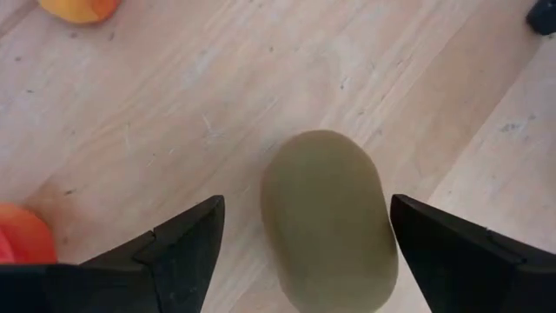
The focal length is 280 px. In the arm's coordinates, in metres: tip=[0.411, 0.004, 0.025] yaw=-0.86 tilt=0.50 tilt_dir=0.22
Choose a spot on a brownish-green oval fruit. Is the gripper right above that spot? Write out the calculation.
Brownish-green oval fruit: pixel (323, 205)
Where the gripper would land: (307, 207)
Offset right in the picture ≈ 0.003 m
Offset up in the picture ≈ 0.002 m
Picture right, in the arm's axes = (cos(yaw), sin(yaw)) = (cos(-0.86), sin(-0.86)) = (0.652, -0.758)
Picture up, in the arm's axes = (-sin(yaw), cos(yaw)) = (0.758, 0.652)
Move = offset right × picture right + offset up × picture up = 0.003 × (0.652, -0.758) + 0.002 × (0.758, 0.652) = (0.003, -0.001) m
Target = tip + move = (0.411, 0.004) + (0.003, -0.001) = (0.414, 0.003) m
Distance to move = √(0.003² + (-0.001)²) = 0.003 m
Lined up (within 0.02 m)? 0.003 < 0.02, so yes
